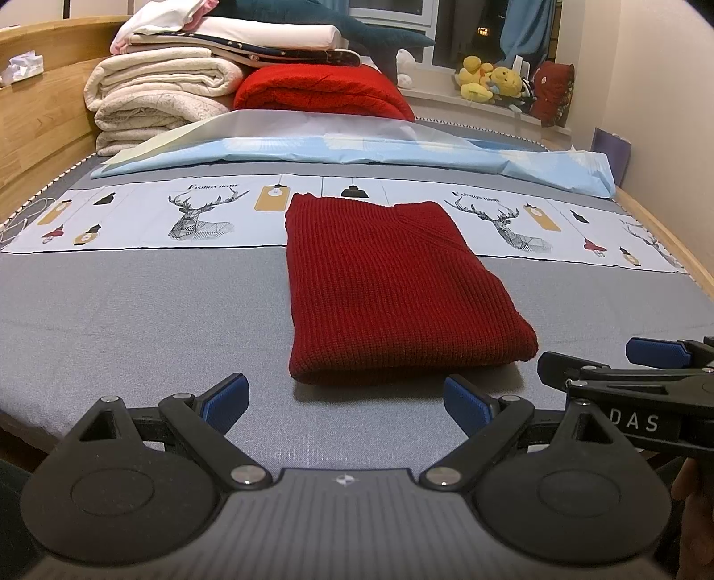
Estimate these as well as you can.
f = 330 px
**What's the camera's distance to the red sweater at (388, 290)?**
12.4 in

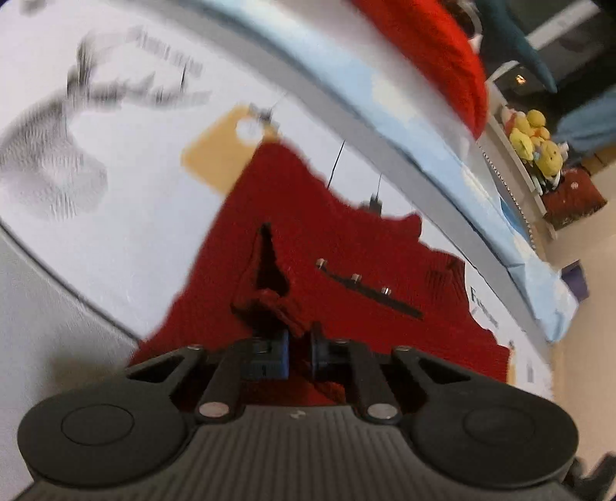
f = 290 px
**What's the camera's distance to pixel (152, 205)?**
7.4 in

